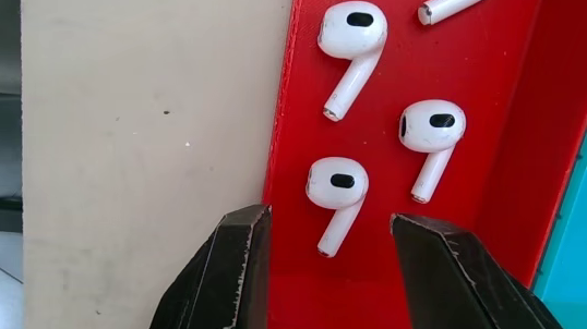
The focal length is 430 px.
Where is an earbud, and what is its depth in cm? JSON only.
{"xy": [355, 25], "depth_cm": 10.7}
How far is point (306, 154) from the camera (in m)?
0.128
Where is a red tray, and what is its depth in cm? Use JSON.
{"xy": [522, 58], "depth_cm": 12.6}
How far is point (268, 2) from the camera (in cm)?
11.8
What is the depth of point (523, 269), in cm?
11.4
